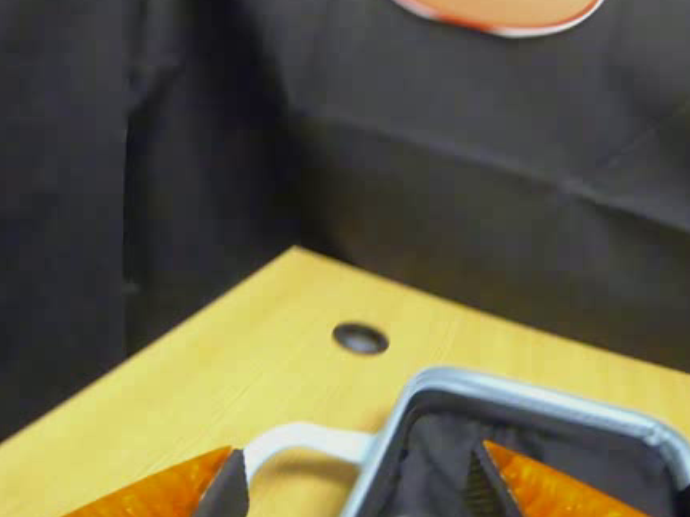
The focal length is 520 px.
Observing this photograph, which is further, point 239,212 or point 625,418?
point 239,212

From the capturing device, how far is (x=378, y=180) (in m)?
0.522

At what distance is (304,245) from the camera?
0.579m

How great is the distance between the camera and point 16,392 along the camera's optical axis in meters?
0.530

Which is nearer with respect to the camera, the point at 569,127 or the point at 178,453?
the point at 178,453

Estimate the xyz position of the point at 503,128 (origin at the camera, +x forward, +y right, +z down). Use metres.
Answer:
(0.464, 0.154, -0.144)

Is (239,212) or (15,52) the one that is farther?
(239,212)

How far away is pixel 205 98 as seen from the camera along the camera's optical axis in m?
0.536

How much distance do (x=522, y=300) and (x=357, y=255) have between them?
0.191 meters

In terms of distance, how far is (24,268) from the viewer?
19.36 inches

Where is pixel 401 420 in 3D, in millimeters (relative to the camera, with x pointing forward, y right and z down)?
(276, 31, 106)

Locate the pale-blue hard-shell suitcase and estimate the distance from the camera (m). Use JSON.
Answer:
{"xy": [410, 405], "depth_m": 0.294}

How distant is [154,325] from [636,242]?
0.600 meters

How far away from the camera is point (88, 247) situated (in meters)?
0.537

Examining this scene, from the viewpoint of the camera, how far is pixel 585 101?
1.408 ft

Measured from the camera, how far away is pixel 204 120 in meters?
0.547

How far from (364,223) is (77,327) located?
1.247ft

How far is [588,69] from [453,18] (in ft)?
0.472
